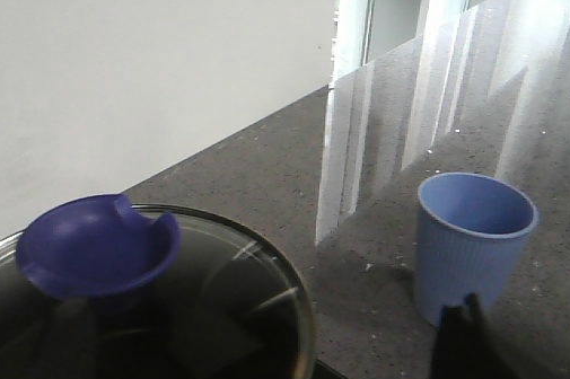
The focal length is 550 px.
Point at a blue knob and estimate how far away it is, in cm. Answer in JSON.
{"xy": [99, 241], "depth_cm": 23.3}
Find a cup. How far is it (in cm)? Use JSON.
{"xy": [471, 239], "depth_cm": 38.5}
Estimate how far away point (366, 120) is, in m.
0.739
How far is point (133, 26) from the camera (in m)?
0.515
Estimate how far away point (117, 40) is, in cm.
50.6
